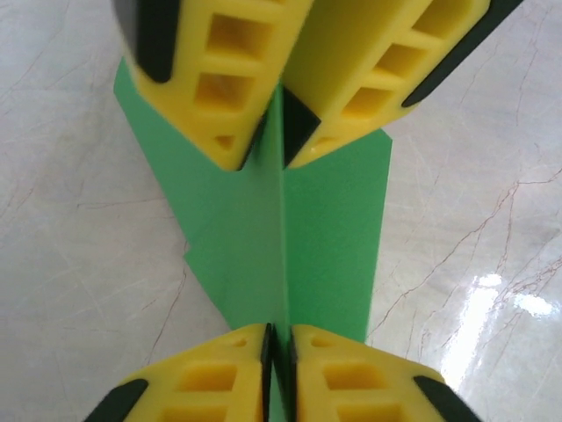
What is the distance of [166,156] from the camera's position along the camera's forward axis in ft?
0.509

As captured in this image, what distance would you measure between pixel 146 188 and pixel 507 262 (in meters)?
0.163

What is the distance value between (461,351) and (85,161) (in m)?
0.183

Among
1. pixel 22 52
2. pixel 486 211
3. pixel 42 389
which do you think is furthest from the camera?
pixel 22 52

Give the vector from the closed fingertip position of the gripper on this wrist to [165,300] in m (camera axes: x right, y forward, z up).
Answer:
(-0.046, 0.049, -0.001)

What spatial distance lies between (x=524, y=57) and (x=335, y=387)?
203 millimetres

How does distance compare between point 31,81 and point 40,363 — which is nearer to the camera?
point 40,363

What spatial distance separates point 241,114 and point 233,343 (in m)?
0.050

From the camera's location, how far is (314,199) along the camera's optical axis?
0.136 m

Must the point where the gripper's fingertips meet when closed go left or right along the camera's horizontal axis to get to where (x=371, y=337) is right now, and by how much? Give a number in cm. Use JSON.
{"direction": "right", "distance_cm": 3.8}

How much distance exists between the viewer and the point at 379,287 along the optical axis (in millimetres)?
144

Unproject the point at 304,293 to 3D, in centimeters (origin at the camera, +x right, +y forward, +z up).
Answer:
(1.0, 12.6, -2.9)

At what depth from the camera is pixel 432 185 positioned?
0.158 metres

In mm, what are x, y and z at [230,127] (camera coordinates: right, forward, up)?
(-9, 71, 18)

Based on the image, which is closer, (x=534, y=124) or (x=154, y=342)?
(x=154, y=342)

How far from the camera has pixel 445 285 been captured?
0.144m

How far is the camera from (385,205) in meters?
0.155

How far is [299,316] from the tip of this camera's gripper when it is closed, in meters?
0.032

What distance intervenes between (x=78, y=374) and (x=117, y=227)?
2.34 inches

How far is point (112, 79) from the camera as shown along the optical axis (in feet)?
0.573

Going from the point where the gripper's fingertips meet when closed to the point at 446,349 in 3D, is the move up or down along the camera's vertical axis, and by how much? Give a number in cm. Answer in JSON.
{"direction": "down", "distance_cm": 2.0}

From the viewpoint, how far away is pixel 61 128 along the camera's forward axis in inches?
6.52

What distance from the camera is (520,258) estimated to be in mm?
148

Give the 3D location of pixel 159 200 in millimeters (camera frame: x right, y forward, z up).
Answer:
(-52, 155, 5)

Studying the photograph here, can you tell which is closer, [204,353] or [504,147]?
[204,353]

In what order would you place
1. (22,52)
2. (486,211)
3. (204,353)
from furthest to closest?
1. (22,52)
2. (486,211)
3. (204,353)

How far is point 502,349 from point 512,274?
1.24 inches
